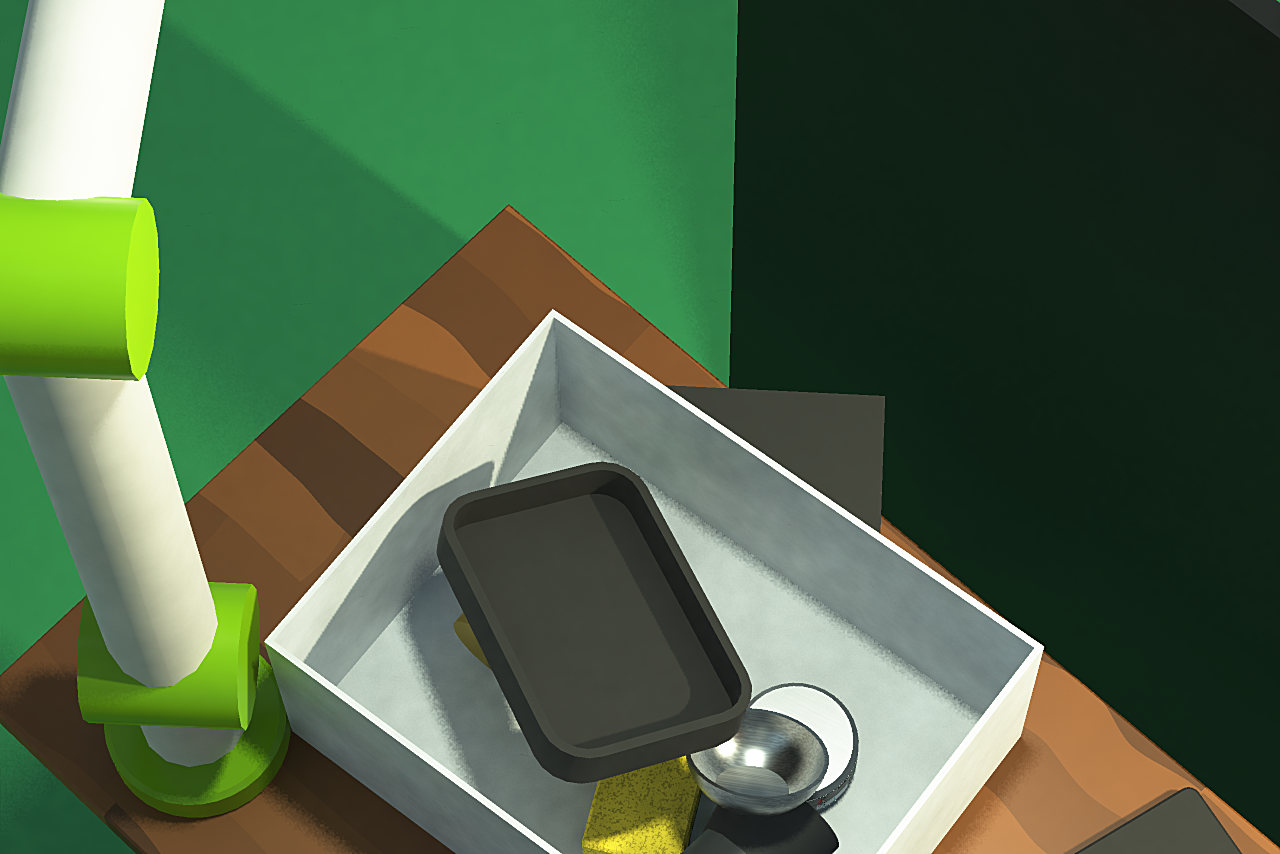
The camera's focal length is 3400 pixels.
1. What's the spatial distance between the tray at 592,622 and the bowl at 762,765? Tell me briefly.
About 0.15 metres.
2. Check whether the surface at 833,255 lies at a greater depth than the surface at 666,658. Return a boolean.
True
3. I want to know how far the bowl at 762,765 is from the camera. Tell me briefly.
Around 2.24 metres.
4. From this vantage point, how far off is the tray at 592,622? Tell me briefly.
Looks like 2.24 metres.
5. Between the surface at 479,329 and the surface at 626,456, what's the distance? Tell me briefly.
Roughly 0.16 metres.
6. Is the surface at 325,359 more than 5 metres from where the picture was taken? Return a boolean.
False
